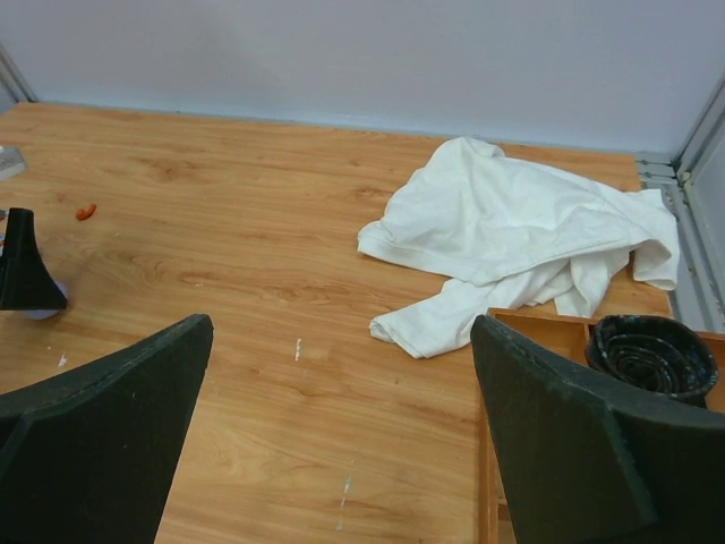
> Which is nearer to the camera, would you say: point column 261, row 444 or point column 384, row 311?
point column 261, row 444
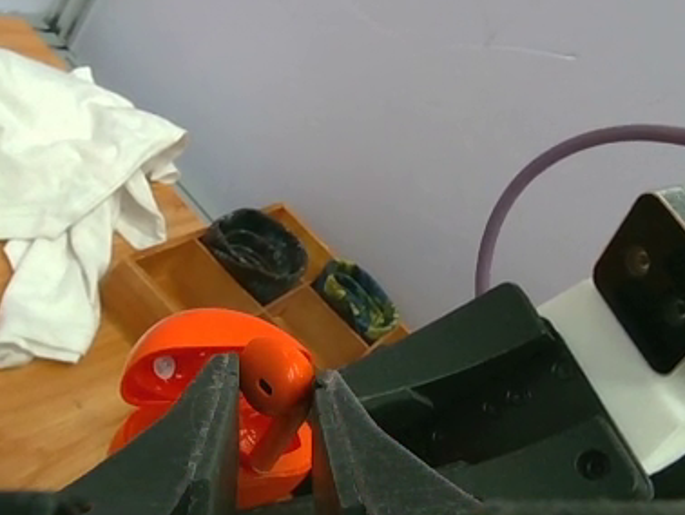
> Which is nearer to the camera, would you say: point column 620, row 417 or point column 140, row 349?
point column 140, row 349
